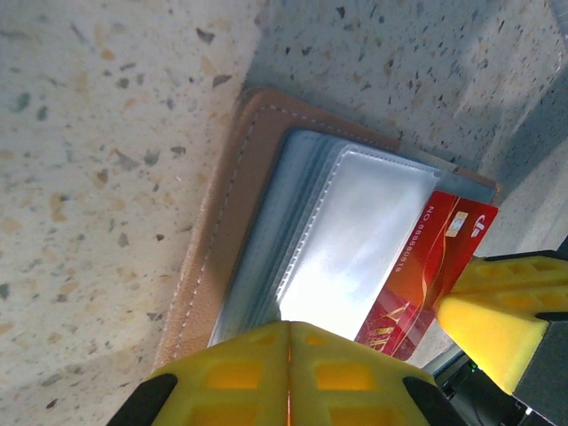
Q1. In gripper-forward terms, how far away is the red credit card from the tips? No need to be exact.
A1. 0.05m.

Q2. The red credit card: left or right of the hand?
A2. Right.

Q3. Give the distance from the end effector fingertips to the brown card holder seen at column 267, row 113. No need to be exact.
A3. 0.06m.

